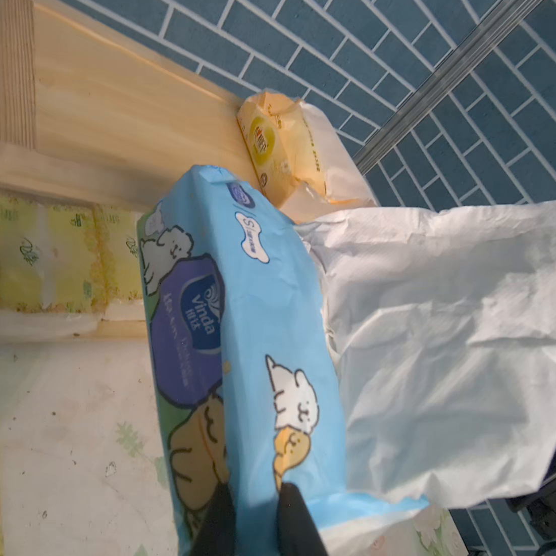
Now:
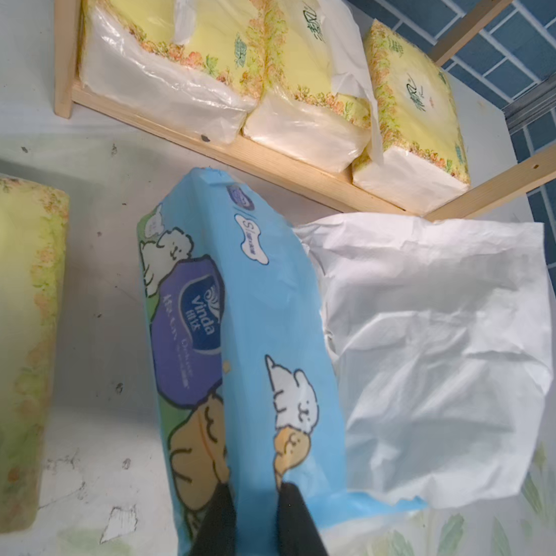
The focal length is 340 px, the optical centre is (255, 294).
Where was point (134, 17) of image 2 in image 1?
[17, 298]
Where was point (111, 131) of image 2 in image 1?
[11, 345]
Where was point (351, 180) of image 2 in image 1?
hidden
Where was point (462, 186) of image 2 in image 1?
hidden
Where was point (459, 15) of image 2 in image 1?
hidden
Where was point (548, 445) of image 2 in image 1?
hidden
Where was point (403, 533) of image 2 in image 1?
hidden
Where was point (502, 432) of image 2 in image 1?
moved
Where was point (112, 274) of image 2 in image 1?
[27, 443]
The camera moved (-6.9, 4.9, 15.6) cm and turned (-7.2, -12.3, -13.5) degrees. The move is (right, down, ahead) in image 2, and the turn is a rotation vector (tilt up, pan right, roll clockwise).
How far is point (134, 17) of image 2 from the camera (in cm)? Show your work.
Same point in image 1: (17, 298)
Lens distortion: small, but non-square pixels can throw off triangulation
Depth by eye ≈ 15.9 cm
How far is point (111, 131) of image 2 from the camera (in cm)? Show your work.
Same point in image 1: (11, 345)
Lens distortion: small, but non-square pixels can throw off triangulation
Depth by eye ≈ 21.1 cm
